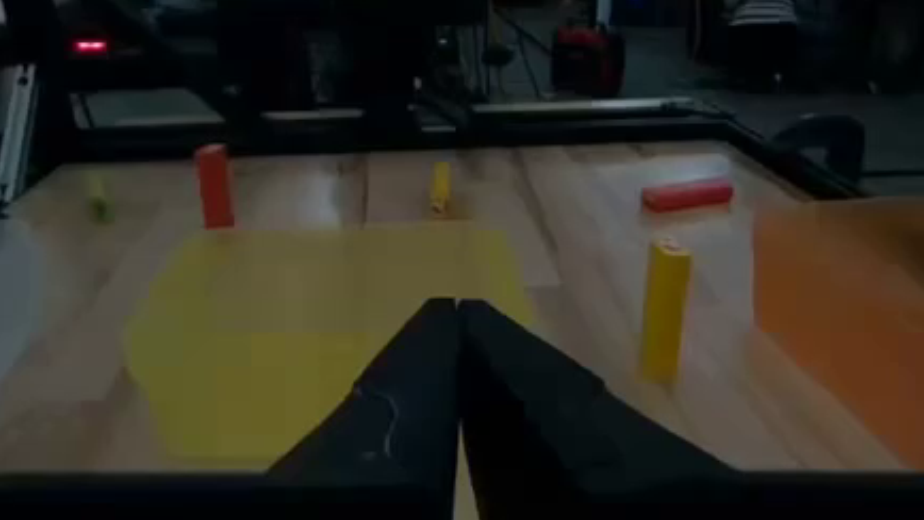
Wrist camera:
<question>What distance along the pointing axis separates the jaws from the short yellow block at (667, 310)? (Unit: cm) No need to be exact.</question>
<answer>23 cm from the fingertips.</answer>
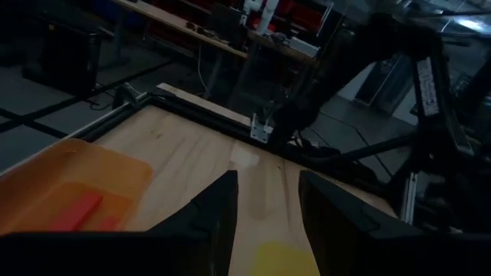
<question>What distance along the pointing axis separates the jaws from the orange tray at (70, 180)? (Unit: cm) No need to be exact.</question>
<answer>22 cm from the fingertips.</answer>
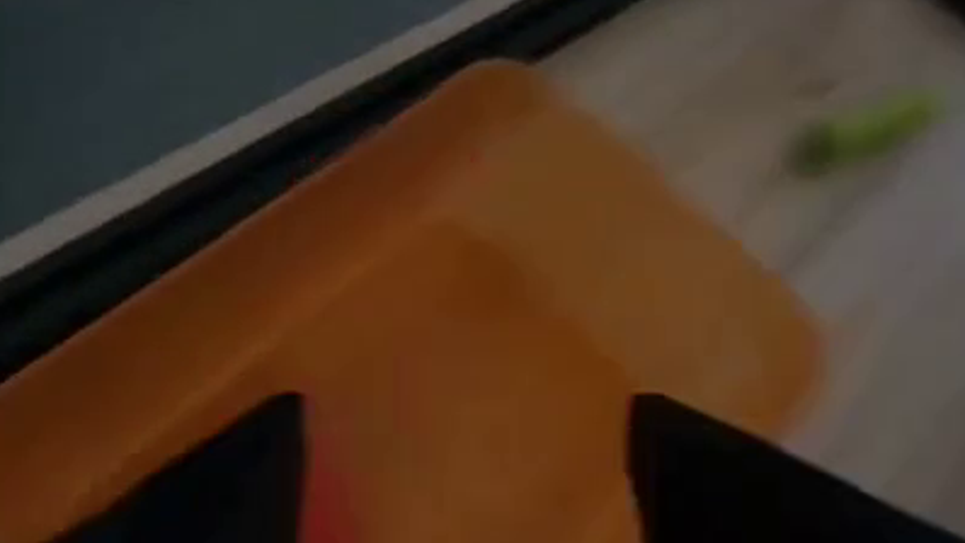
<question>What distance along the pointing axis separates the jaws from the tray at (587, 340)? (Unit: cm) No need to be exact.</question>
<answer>15 cm from the fingertips.</answer>
